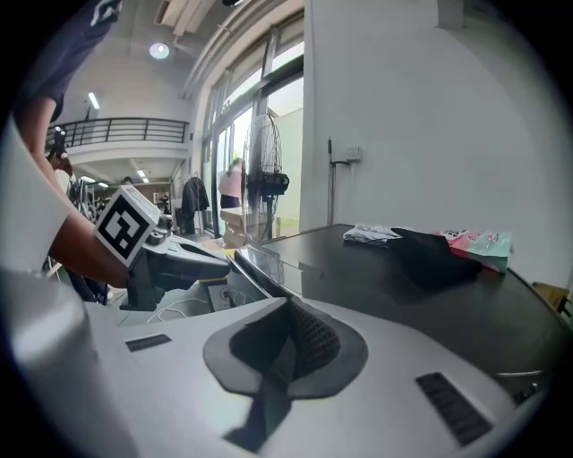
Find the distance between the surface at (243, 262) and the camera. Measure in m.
about 0.201 meters

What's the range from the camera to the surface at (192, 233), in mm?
about 3312 millimeters

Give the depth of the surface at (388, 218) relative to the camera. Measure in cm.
about 65.4 centimeters

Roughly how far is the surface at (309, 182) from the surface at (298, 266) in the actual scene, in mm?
about 836 millimeters

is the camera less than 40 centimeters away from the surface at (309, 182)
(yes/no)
no

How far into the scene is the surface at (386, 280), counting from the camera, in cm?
about 14.9 centimeters

